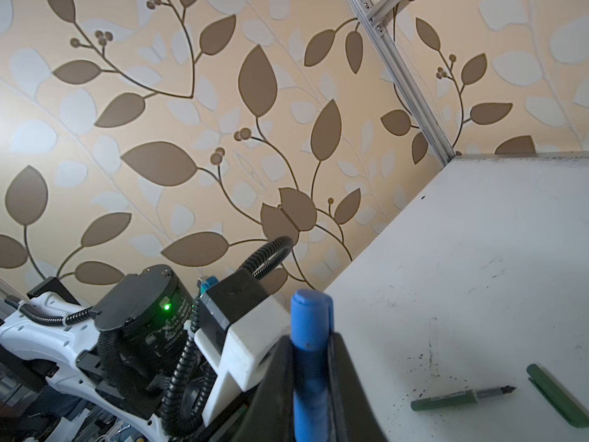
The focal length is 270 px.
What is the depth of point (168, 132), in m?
0.614
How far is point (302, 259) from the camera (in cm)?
73.9
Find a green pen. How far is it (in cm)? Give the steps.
Pixel: (470, 396)
Opposite edges: (411, 405), (513, 390)
Size in the image = √((513 - 411)² + (405 - 390)²) = 103 px
Real size ≈ 11.8 cm
Depth = focal length × real size / size in the image = 270 × 11.8 / 103 = 30.9 cm
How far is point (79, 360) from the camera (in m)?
0.263
